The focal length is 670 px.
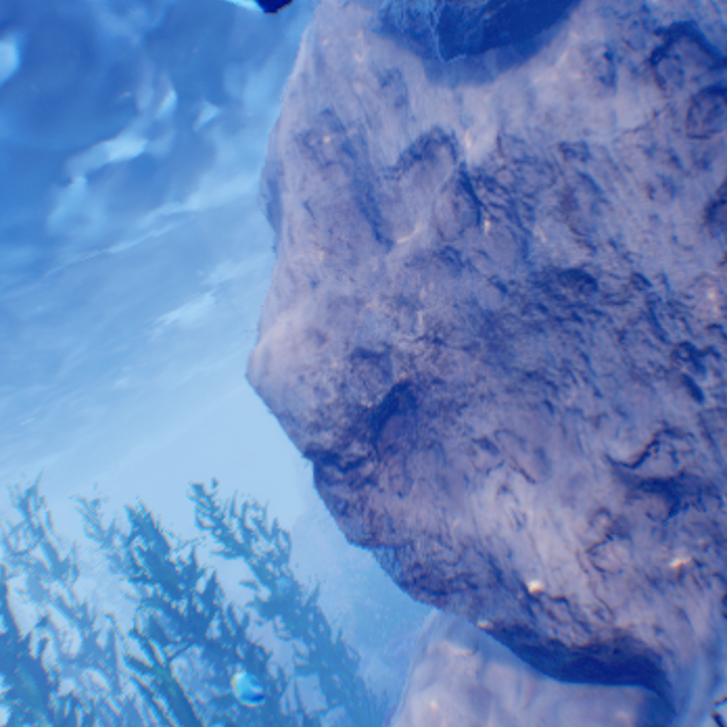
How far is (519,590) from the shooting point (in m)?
6.61

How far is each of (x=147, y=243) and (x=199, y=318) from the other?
39.9 ft

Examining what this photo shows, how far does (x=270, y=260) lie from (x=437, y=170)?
2235 centimetres

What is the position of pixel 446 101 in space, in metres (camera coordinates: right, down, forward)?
(0.95, -3.02, 7.27)

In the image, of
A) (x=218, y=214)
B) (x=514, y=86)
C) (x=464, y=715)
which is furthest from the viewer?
(x=218, y=214)

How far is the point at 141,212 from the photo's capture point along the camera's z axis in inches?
649

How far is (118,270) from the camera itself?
62.8 feet

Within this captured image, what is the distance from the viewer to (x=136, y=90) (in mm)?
11679

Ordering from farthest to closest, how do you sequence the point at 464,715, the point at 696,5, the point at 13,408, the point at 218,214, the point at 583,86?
the point at 13,408, the point at 218,214, the point at 464,715, the point at 583,86, the point at 696,5

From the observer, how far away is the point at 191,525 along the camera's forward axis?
41.4 m

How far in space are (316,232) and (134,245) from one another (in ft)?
37.8

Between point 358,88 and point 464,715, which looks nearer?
point 464,715

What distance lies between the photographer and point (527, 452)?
7.03 meters

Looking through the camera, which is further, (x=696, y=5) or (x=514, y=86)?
(x=514, y=86)

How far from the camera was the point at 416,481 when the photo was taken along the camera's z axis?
749 cm

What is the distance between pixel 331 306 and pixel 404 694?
4405mm

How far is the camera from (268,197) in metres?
9.62

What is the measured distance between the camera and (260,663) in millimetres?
10168

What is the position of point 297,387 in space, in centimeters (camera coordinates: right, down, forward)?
(-70, 21, 753)

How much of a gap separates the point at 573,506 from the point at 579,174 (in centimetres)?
320

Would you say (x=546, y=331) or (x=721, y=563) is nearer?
(x=721, y=563)

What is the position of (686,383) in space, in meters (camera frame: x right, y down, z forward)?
(2.92, 0.15, 5.92)

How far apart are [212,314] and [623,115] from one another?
27131 mm
